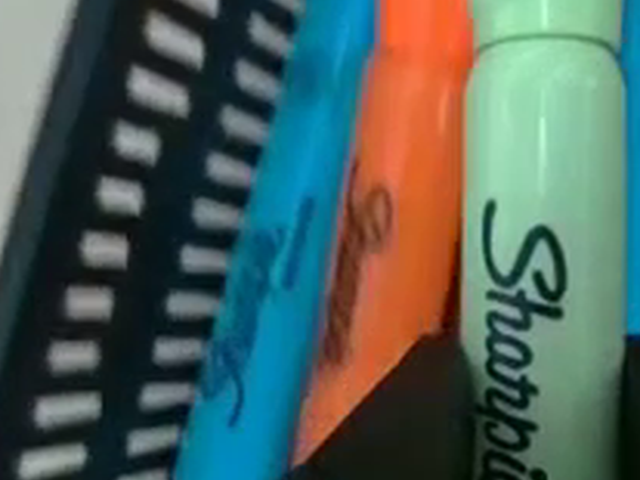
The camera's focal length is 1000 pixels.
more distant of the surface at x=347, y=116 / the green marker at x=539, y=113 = surface at x=347, y=116
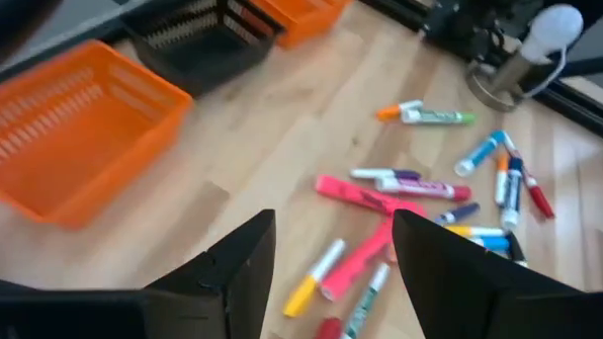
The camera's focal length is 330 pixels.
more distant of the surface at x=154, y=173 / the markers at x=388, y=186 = markers at x=388, y=186
